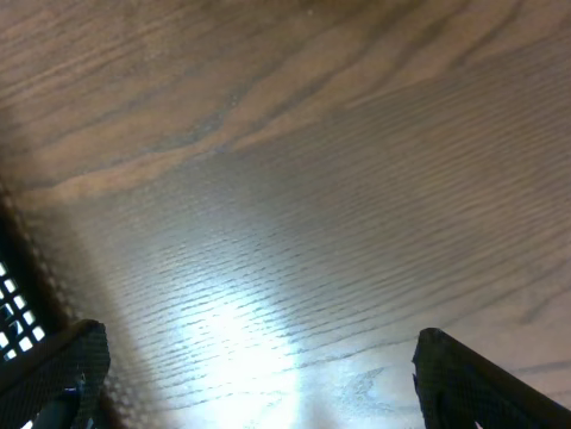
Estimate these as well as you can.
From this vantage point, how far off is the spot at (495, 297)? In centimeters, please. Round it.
27 cm
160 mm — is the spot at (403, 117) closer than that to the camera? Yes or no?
no
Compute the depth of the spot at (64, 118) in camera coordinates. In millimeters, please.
240 mm
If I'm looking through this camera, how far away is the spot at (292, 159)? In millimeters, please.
250 mm
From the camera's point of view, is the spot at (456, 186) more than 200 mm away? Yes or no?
yes
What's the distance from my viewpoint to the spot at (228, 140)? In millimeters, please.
246 mm
